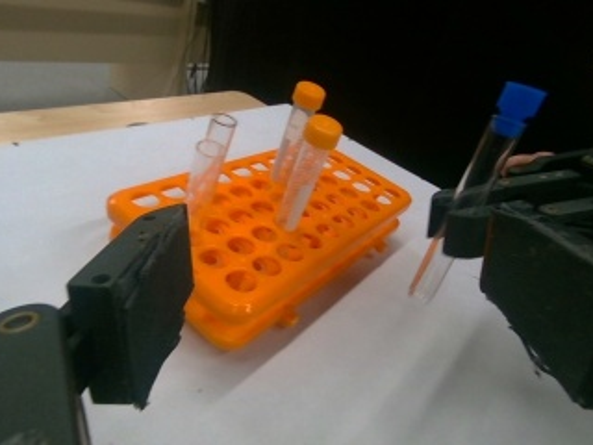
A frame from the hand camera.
Q: Checking: how far is pixel 336,254 from my camera right now?
A: About 28.1 cm from the camera.
Q: What depth would a depth sensor at the camera report for pixel 590,360?
A: About 7.5 cm.
Q: Find the depth of pixel 367,362.
A: Maybe 26.7 cm.
Q: How much distance separates the camera from pixel 277,54?
A: Its depth is about 141.8 cm.
Q: Which has the larger distance to the camera, pixel 414,241 or pixel 391,134?
A: Pixel 391,134 lies farther out.
Q: Estimate depth: pixel 225,310.
A: Close to 21.0 cm.
Q: Pixel 277,54 is how far from pixel 414,241?
A: I get 119.3 cm.
